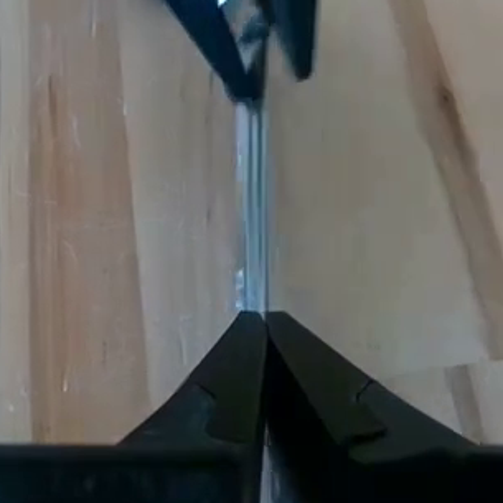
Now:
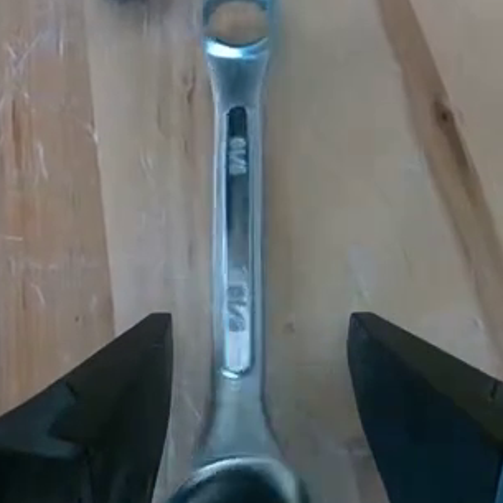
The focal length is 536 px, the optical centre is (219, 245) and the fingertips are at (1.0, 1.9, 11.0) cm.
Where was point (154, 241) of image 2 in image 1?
[175, 206]
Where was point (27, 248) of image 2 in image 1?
[61, 210]
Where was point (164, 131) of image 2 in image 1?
[187, 107]
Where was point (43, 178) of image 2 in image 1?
[77, 148]
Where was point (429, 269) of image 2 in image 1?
[423, 239]
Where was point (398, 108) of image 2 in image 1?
[402, 88]
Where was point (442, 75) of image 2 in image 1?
[445, 60]
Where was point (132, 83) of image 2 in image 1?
[159, 62]
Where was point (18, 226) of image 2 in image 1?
[54, 191]
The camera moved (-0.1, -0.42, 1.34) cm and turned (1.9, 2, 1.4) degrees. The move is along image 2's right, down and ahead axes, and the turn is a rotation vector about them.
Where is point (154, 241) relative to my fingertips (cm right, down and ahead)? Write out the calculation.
Same point in image 1: (175, 206)
Lens distortion: small
Corrected for the turn = (175, 206) rotated by (-1.9, -2, -1.4) degrees = (155, 225)
Parallax in y = 225 - 241 = -16 px
Pixels from centre = 225 - 245 = -20 px
Depth = (focal length * move down - pixels from centre * move ahead) / parallax = (536 * (-0.42) - (-20) * 1.34) / (-16) = (-225.12 - (-26.8)) / (-16) = -198.32 / (-16) = 12.4 cm
Right of the camera = (x - centre x) * depth / focal length = (154 - 219) * 12.4 / 536 = -1.5 cm
Down from the camera = (y - centre y) * depth / focal length = (241 - 245) * 12.4 / 536 = -0.1 cm
From the fingertips = (right, down, depth) - fingertips = (-1.5, -0.1, 12.4) - (1.0, 1.9, 11.0) = (-2.5, -2.0, 1.4) cm
Is that point where the fingertips would close? no
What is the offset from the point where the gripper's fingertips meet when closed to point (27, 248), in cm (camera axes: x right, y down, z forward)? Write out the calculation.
Same point in image 1: (61, 210)
Lens distortion: small
Corrected for the turn = (61, 210) rotated by (-1.9, -2, -1.4) degrees = (40, 232)
Parallax in y = 232 - 248 = -16 px
Pixels from centre = 232 - 245 = -13 px
Depth = (focal length * move down - pixels from centre * move ahead) / parallax = (536 * (-0.42) - (-13) * 1.34) / (-16) = (-225.12 - (-17.42)) / (-16) = -207.7 / (-16) = 13.0 cm
Right of the camera = (x - centre x) * depth / focal length = (27 - 219) * 13.0 / 536 = -4.7 cm
Down from the camera = (y - centre y) * depth / focal length = (248 - 245) * 13.0 / 536 = 0.1 cm
From the fingertips = (right, down, depth) - fingertips = (-4.7, 0.1, 13.0) - (1.0, 1.9, 11.0) = (-5.7, -1.8, 2.0) cm
Is that point where the fingertips would close? no
